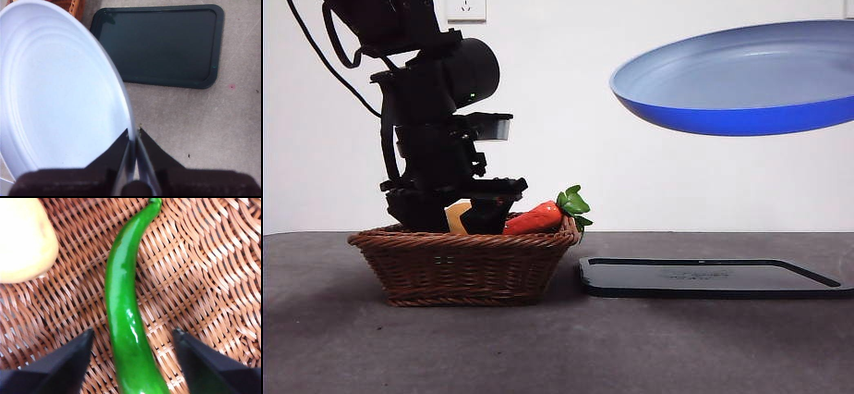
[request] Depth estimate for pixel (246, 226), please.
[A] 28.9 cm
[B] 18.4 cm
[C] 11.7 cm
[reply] C
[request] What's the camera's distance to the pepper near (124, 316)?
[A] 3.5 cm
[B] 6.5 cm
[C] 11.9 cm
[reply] C
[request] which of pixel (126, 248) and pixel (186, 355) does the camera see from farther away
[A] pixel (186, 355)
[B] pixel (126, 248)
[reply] B
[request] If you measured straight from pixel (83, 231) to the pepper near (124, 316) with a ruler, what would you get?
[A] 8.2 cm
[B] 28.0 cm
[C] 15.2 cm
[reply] A
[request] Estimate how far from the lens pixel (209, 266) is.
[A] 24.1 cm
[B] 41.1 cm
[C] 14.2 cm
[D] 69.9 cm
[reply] C
